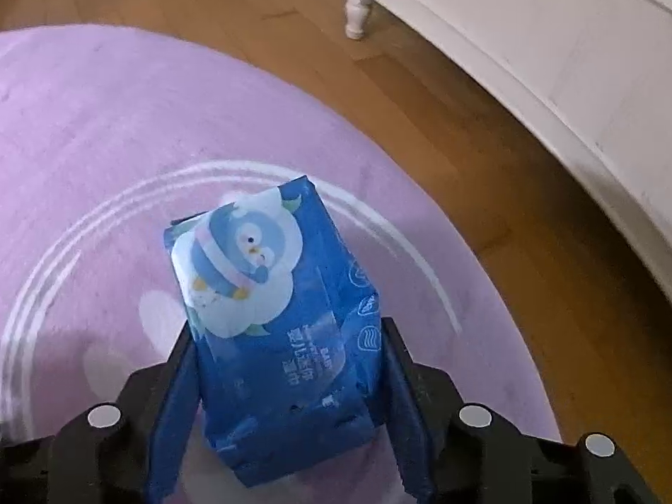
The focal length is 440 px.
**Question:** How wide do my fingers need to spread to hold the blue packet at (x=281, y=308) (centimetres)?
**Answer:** around 4.5cm

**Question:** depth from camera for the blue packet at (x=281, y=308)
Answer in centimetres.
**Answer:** around 10.2cm

